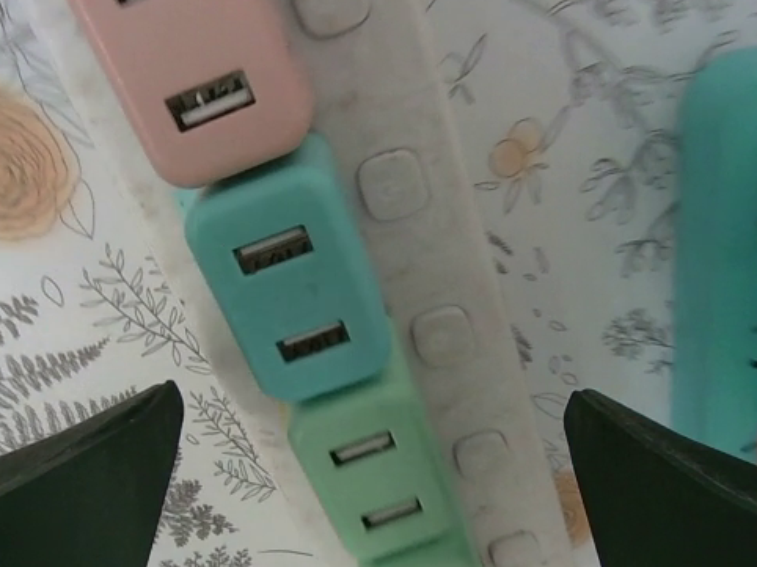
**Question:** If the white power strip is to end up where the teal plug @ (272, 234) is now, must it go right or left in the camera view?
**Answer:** Left

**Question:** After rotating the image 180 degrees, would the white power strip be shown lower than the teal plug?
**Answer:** No

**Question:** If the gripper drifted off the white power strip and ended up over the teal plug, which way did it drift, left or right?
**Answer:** Left

